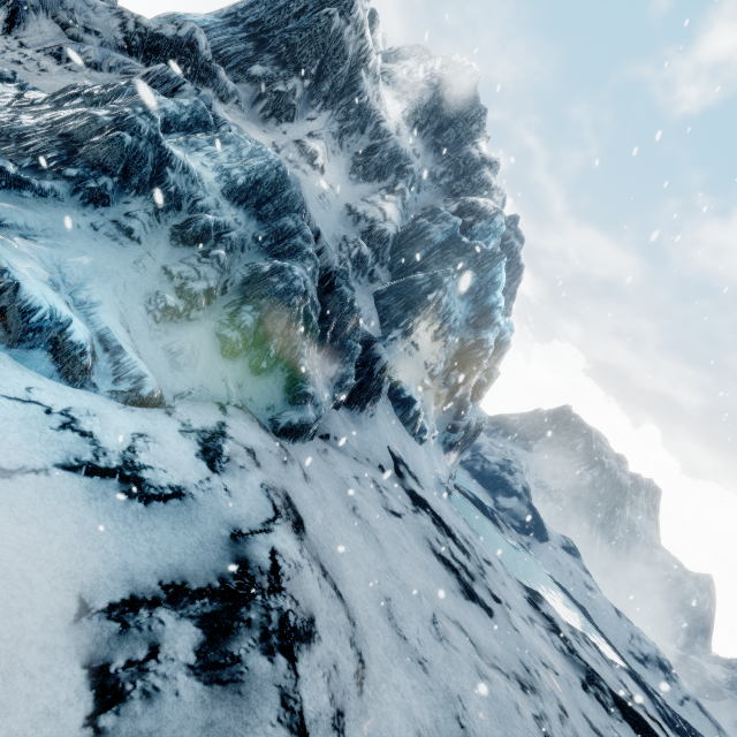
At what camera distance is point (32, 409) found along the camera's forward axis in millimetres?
4270

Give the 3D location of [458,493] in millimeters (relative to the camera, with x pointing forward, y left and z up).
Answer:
(30750, -7543, -10426)

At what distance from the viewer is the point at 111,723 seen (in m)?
2.75

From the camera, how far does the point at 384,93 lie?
30219 millimetres

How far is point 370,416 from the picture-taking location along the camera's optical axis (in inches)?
623

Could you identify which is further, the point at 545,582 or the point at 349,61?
the point at 545,582

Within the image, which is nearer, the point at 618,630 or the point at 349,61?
the point at 349,61

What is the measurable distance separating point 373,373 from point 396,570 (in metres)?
7.48

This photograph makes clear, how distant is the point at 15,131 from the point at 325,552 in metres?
9.54

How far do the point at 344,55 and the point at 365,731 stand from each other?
31368 mm

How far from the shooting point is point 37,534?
11.2 ft

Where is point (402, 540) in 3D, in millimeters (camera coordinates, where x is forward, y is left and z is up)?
(10164, -937, -4749)

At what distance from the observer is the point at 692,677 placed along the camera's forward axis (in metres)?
53.2

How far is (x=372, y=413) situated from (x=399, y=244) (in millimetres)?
14587

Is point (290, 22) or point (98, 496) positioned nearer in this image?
point (98, 496)

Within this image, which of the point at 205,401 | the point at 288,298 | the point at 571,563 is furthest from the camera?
the point at 571,563

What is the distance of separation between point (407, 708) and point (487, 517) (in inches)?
1206

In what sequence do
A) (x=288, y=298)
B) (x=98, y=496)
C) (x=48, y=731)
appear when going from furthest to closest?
(x=288, y=298) > (x=98, y=496) > (x=48, y=731)

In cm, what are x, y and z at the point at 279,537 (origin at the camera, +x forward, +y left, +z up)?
(555, 135, -254)

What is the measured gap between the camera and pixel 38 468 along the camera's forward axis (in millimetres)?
3857

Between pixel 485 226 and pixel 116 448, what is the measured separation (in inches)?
1173

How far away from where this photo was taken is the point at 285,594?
15.5 feet

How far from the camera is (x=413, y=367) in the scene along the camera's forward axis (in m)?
22.7
